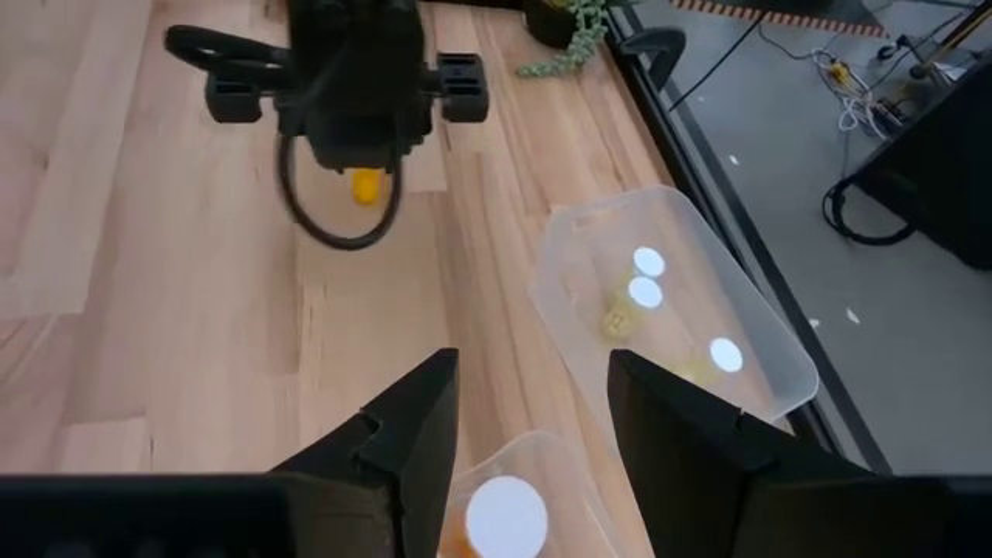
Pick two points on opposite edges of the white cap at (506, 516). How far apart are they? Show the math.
Real size ≈ 4.5 cm
Opposite edges: (465, 516), (547, 516)
Size in pixels = 547 - 465 = 82 px
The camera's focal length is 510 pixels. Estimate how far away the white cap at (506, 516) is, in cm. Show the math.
Depth = focal length × real size / size in pixels = 510 × 4.5 / 82 = 28.0 cm
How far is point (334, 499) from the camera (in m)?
0.041
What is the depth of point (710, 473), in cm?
6.7
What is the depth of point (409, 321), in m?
0.393
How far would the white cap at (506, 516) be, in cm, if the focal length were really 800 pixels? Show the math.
Depth = focal length × real size / size in pixels = 800 × 4.5 / 82 = 43.9 cm
